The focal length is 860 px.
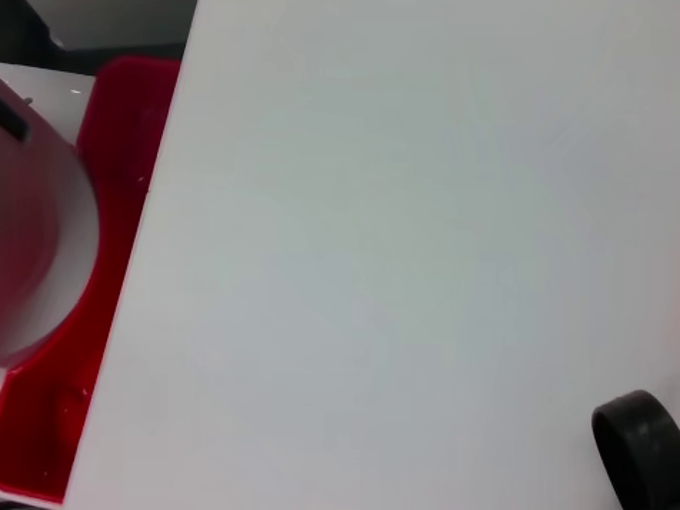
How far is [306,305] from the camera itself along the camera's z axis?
0.233m

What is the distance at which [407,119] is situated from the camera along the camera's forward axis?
0.799 feet

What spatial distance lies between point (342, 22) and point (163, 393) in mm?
118

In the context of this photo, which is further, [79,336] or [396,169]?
[79,336]

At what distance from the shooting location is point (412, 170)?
239 mm

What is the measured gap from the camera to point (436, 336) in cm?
22.6

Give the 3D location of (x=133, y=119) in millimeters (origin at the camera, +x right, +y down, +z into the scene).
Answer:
(-195, -129, 823)

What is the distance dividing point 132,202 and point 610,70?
628mm

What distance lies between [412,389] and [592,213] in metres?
0.067

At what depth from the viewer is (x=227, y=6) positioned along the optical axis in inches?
10.34

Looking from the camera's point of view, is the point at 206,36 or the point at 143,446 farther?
the point at 206,36

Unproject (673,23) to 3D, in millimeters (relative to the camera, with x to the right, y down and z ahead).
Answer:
(93, -65, 240)

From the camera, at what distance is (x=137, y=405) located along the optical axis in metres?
0.232

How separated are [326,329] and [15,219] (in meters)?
0.510

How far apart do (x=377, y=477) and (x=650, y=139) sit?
4.53 inches

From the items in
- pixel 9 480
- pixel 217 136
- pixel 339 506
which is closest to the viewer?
pixel 339 506

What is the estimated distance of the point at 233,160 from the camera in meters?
0.248

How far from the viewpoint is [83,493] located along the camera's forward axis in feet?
0.748

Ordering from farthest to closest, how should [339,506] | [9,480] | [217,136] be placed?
1. [9,480]
2. [217,136]
3. [339,506]

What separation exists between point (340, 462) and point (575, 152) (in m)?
0.103

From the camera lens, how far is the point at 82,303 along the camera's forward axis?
2.416ft

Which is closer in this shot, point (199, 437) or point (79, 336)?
point (199, 437)

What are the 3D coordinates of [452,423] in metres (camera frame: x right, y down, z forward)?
(0.028, 0.043, 0.219)
